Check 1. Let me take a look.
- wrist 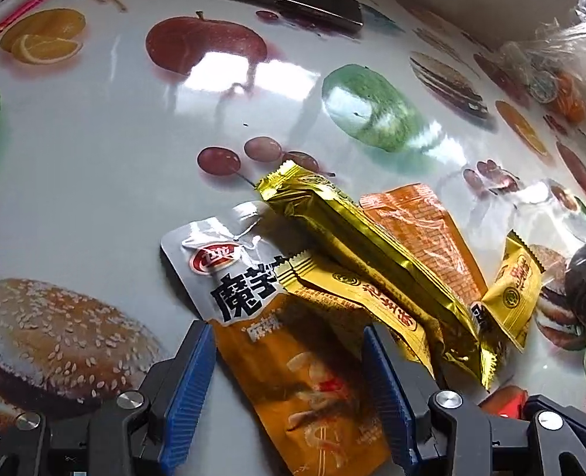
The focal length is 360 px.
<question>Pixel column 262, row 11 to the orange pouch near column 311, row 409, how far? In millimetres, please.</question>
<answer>284 mm</answer>
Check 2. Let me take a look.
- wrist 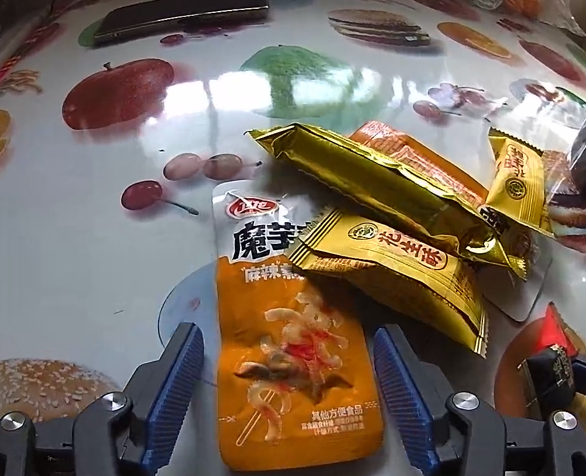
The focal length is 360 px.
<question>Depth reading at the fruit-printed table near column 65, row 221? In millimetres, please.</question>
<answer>149 mm</answer>
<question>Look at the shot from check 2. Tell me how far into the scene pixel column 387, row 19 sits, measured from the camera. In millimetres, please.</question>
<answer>290 mm</answer>
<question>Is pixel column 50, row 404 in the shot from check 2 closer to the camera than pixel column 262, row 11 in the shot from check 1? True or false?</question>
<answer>True</answer>
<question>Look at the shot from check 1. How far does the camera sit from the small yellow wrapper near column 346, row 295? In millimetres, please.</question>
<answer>129 mm</answer>
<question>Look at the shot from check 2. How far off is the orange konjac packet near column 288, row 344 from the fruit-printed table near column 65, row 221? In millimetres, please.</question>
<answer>122 mm</answer>
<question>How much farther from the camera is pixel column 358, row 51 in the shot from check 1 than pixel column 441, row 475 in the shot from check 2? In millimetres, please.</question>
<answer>205 mm</answer>
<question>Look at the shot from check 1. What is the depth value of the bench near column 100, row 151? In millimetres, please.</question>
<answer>147 mm</answer>
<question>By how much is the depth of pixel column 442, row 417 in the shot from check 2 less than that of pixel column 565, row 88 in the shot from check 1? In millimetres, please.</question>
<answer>311 mm</answer>
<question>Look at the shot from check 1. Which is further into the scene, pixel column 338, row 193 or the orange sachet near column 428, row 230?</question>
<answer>The orange sachet near column 428, row 230</answer>
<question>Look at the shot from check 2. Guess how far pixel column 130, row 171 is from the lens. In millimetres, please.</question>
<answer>168 mm</answer>
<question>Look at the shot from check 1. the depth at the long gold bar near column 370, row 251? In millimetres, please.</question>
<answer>140 mm</answer>
